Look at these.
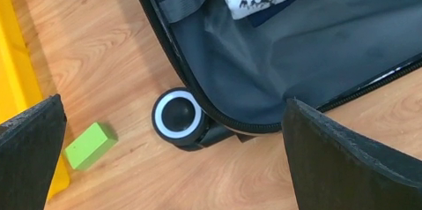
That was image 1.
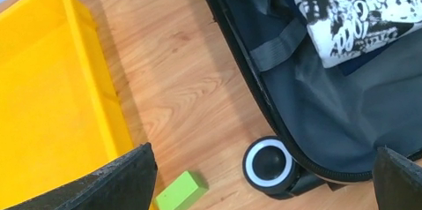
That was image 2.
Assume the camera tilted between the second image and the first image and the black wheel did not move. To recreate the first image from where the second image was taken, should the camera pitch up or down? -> Down.
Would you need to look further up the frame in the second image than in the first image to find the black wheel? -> No.
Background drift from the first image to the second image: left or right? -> Right.
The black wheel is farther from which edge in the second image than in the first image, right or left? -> Left.
